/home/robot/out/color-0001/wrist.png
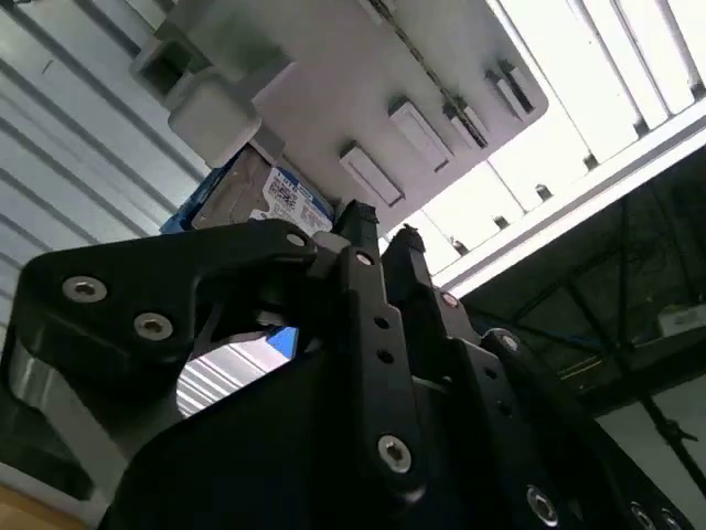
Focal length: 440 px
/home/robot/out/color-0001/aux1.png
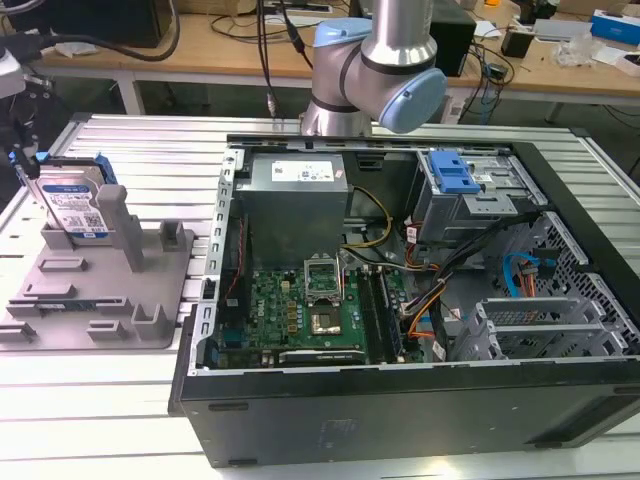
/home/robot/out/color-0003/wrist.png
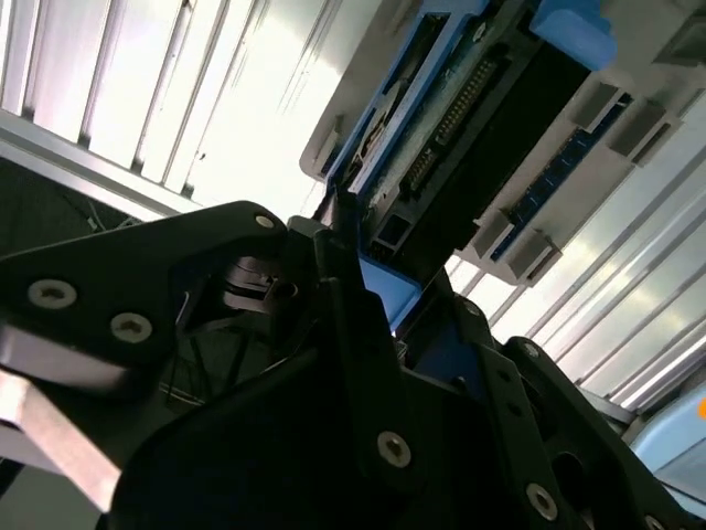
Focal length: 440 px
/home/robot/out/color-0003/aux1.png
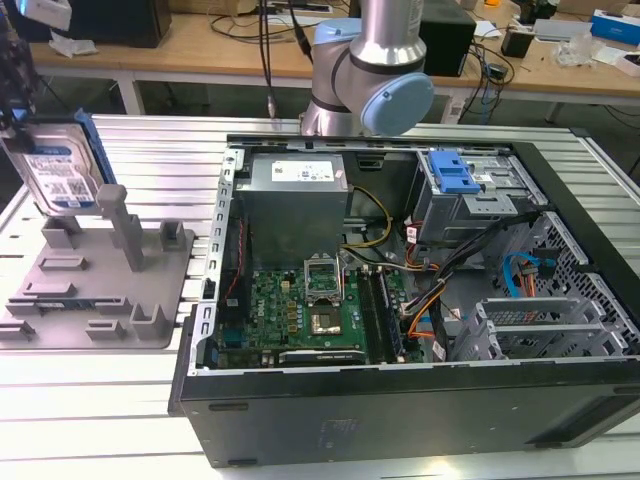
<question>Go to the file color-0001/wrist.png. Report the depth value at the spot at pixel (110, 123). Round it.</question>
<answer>33 cm</answer>
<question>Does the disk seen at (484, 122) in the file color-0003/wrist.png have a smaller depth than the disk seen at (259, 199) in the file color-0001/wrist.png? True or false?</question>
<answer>True</answer>
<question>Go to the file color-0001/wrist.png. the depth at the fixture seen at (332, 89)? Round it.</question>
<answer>30 cm</answer>
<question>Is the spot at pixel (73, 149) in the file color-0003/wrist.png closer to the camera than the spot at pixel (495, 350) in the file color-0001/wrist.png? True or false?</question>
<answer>False</answer>
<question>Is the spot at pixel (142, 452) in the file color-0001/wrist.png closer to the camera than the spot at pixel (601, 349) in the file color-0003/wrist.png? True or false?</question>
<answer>True</answer>
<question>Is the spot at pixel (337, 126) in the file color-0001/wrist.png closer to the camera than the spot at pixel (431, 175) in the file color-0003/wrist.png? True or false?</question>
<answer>False</answer>
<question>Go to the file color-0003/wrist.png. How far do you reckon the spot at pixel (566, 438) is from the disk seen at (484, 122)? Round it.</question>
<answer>8 cm</answer>
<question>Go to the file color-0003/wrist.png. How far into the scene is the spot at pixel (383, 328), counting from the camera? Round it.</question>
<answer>9 cm</answer>
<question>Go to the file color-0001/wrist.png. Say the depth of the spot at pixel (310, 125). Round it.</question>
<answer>32 cm</answer>
